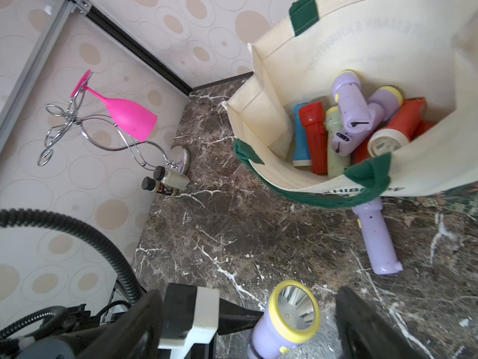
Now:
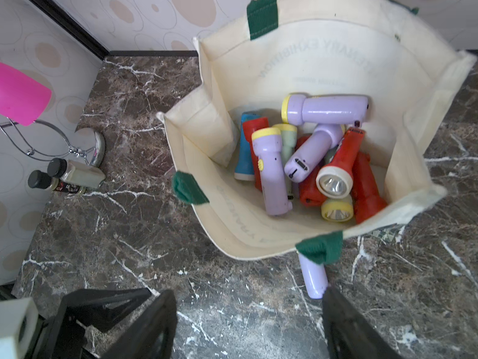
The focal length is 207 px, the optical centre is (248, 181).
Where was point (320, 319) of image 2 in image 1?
[393, 304]
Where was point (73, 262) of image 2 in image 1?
[167, 249]
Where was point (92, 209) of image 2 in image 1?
[181, 206]
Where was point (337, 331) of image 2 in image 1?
on the gripper
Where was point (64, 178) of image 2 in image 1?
[163, 181]
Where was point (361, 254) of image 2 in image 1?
[442, 233]
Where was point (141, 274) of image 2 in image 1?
[216, 258]
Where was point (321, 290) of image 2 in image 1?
[390, 268]
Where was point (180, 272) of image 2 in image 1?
[247, 255]
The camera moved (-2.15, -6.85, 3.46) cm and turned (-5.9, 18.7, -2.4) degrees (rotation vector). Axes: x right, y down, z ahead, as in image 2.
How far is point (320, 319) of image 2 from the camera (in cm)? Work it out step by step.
Match in image 1: (393, 304)
Lens distortion: small, but non-square pixels can throw off triangulation
Estimated depth ≈ 33.8 cm
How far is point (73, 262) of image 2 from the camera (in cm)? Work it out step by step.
Match in image 1: (167, 249)
Lens distortion: small, but non-square pixels can throw off triangulation
Estimated depth ≈ 52.1 cm
